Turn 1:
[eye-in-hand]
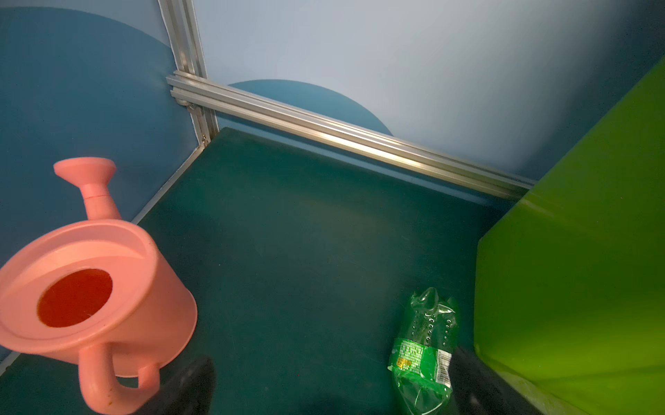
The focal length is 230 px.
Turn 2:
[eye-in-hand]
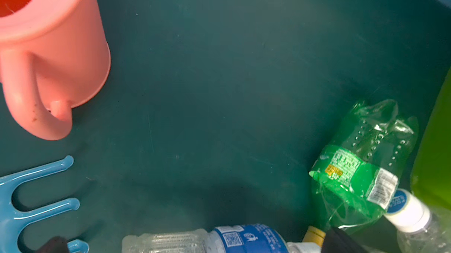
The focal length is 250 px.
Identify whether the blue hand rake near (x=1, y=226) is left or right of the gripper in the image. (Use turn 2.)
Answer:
left
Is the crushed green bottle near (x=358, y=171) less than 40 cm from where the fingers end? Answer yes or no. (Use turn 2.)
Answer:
Yes.
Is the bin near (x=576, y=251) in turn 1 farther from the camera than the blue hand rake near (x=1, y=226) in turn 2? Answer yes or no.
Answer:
Yes.
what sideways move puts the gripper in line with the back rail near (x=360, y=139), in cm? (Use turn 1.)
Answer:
right: 5.8
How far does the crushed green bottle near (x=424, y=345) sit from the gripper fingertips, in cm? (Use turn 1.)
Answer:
21.0
